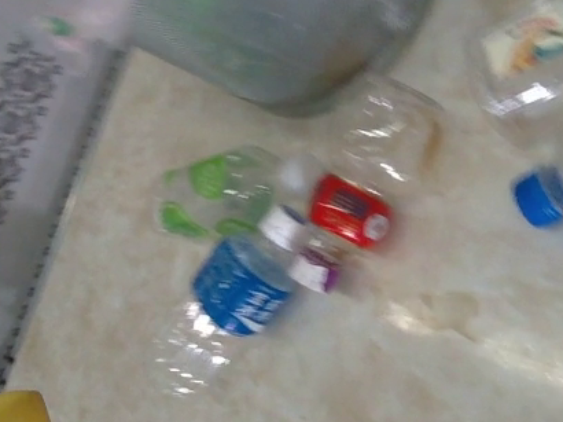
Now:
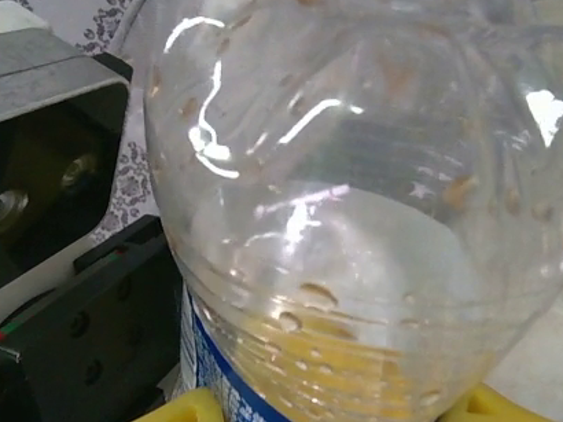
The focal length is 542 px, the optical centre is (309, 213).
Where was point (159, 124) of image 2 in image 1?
moved
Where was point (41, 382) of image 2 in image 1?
out of view
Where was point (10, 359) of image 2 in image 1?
out of view
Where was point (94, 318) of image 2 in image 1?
out of view
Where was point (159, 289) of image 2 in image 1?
out of view
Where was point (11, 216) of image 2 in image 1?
out of view
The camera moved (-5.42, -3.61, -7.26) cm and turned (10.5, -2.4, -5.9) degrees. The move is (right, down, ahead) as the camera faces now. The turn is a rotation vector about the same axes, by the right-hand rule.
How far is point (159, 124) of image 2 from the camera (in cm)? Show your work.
In image 1: it moved, so can't triangulate
Estimated depth ≈ 8.2 cm
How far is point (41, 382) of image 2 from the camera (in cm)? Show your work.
In image 1: out of view, so can't triangulate
Estimated depth ≈ 12.2 cm
